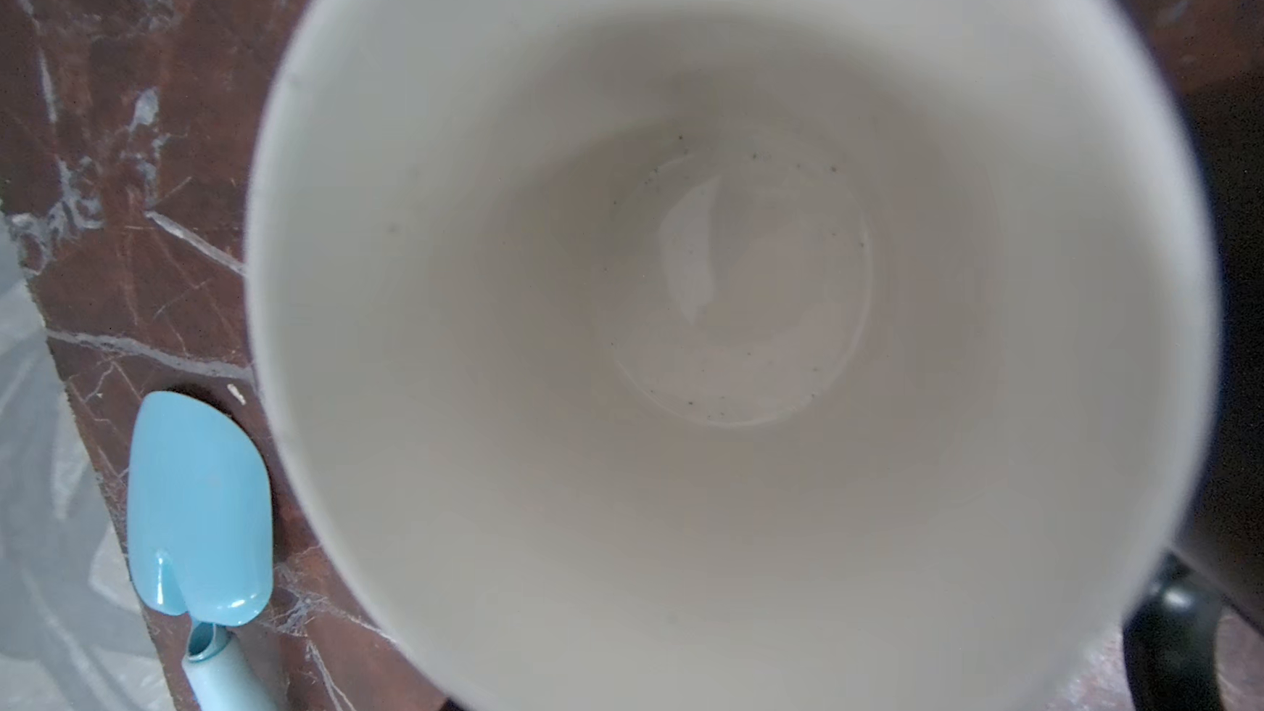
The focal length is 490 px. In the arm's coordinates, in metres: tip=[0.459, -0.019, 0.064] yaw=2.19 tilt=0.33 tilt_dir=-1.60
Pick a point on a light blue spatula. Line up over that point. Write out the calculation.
Light blue spatula: at (199, 511)
Spot straight below the gripper: (701, 497)
Error right in the image ~ -0.189 m
Error up in the image ~ -0.025 m
Image right, in the arm's axes = (cos(yaw), sin(yaw)) = (cos(2.19), sin(2.19)) = (-0.580, 0.814)
Image up, in the arm's axes = (-sin(yaw), cos(yaw)) = (-0.814, -0.580)
Move = error right * image right + error up * image up = -0.189 * (-0.580, 0.814) + (-0.025) * (-0.814, -0.580) = (0.130, -0.139) m
New position = tip + move = (0.459, -0.019) + (0.130, -0.139) = (0.589, -0.158) m
Distance to move = sqrt(0.130**2 + (-0.139)**2) = 0.190 m
Lined up before the move (within 0.02 m)? 0.190 >= 0.02, so no
